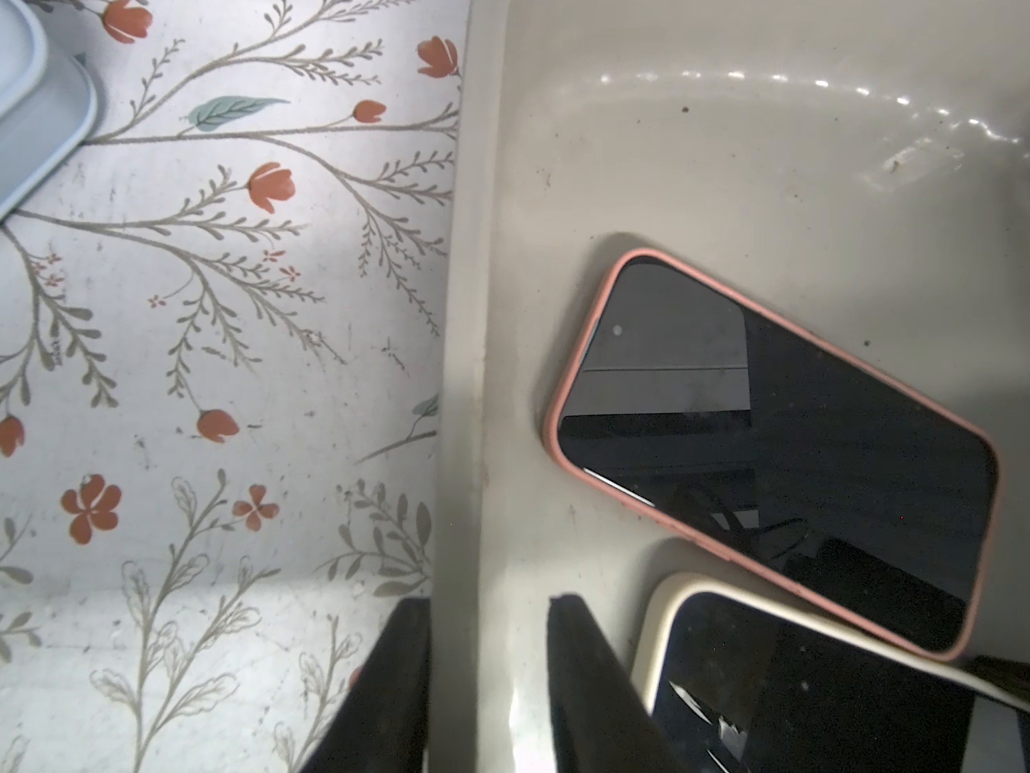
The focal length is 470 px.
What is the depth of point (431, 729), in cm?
7.1
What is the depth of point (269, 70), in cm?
16.2
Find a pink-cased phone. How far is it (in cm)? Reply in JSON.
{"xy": [770, 444], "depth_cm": 14.2}
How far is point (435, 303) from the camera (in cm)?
15.6
